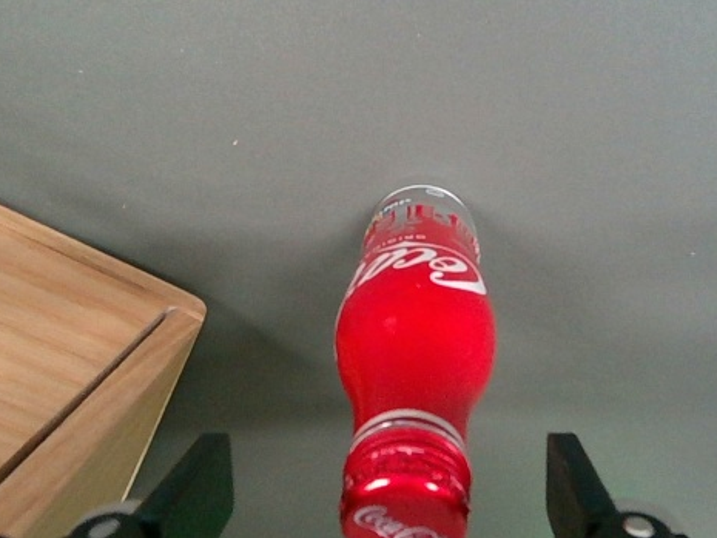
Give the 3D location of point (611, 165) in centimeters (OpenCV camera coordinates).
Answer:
(12.0, -4.9, 26.9)

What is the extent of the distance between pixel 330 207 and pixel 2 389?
5.88 inches

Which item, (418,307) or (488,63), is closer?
(418,307)

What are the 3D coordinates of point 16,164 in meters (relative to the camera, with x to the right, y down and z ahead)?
(-0.163, -0.051, 0.299)

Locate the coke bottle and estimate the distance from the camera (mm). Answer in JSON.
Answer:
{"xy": [415, 339], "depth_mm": 163}

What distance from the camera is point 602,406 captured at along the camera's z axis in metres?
0.320

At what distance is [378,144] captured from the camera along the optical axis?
27.7 cm

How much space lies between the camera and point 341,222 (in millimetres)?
294

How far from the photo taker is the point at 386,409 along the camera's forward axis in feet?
0.471

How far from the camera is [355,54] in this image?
262 mm

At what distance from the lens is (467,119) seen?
0.268m

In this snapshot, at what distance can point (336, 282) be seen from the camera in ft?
1.004

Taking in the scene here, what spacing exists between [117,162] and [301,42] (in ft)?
0.348

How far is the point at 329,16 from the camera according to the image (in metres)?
0.257

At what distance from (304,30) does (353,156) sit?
60 millimetres

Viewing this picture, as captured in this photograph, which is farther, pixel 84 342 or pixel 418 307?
pixel 84 342

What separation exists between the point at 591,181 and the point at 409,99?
0.312ft

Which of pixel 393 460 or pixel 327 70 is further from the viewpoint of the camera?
pixel 327 70
